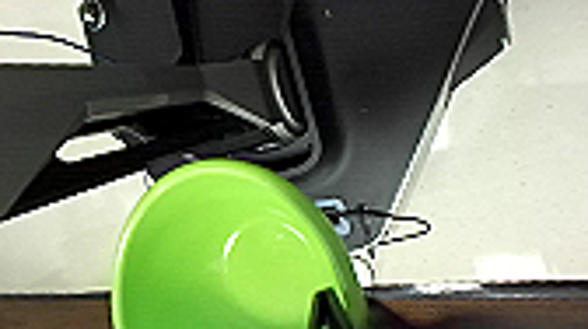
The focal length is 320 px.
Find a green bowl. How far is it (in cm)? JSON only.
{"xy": [232, 257], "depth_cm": 18.8}
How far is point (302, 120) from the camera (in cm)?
38.6
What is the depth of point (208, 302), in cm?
18.2
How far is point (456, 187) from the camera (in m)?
0.670
